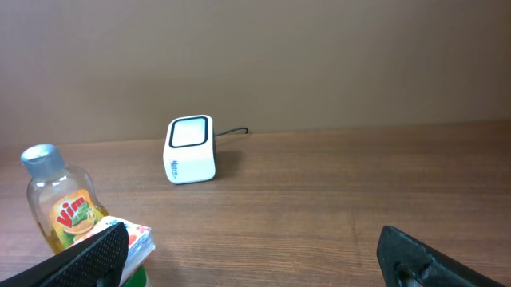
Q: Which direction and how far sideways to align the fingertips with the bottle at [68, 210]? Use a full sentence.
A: Compared with the fingertips, the bottle at [68, 210] sits off to the side by 200mm left.
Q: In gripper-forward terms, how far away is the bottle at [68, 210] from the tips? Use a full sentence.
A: The approach depth from the fingertips to the bottle at [68, 210] is about 148mm.
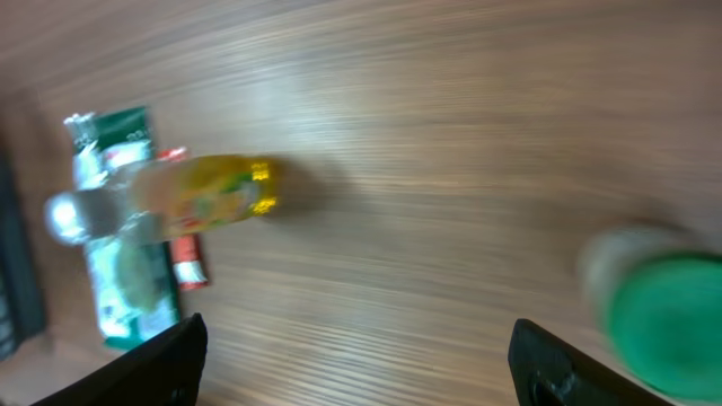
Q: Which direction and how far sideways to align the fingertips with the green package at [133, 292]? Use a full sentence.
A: Compared with the fingertips, the green package at [133, 292] sits off to the side by 242mm left.
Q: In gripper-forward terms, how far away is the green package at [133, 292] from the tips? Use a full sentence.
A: The approach depth from the fingertips to the green package at [133, 292] is about 241mm.
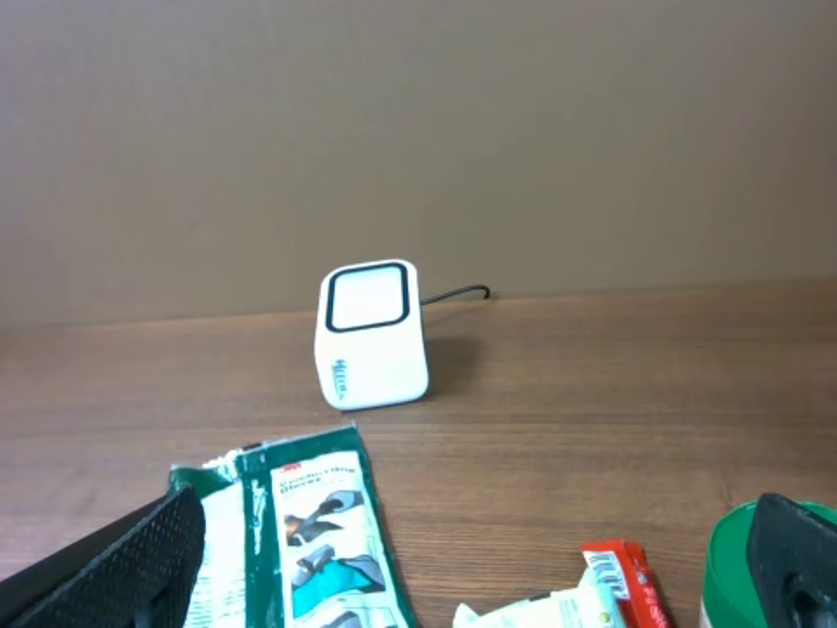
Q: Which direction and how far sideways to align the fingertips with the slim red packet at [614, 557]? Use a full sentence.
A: Compared with the fingertips, the slim red packet at [614, 557] sits off to the side by 72mm right.
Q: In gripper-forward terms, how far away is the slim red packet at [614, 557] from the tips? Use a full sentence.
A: The approach depth from the fingertips to the slim red packet at [614, 557] is about 144mm.
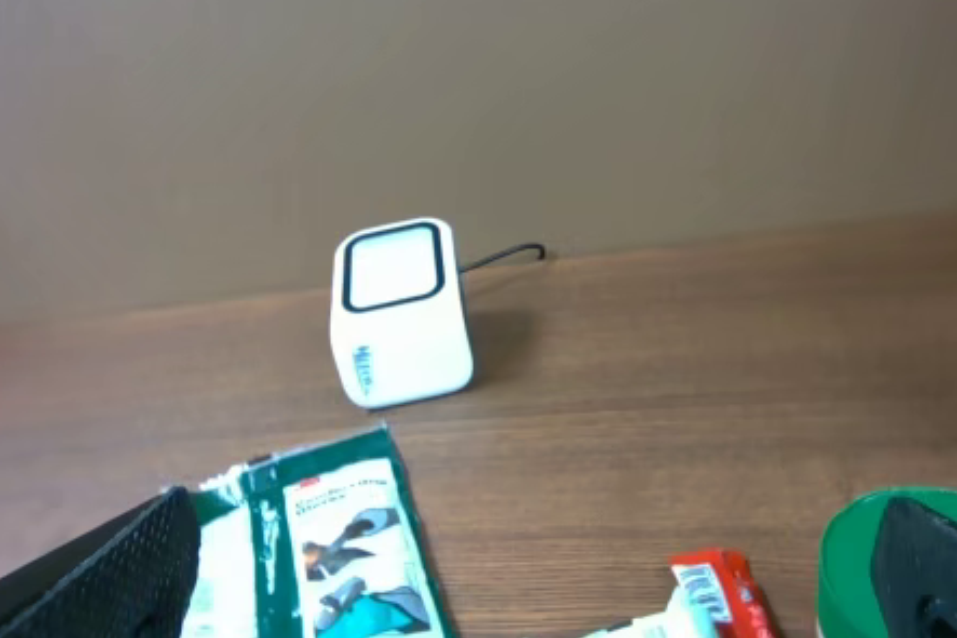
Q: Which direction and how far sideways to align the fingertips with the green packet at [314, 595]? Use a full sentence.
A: Compared with the fingertips, the green packet at [314, 595] sits off to the side by 102mm left.
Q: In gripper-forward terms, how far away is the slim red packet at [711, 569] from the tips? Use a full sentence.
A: The approach depth from the fingertips to the slim red packet at [711, 569] is about 146mm.
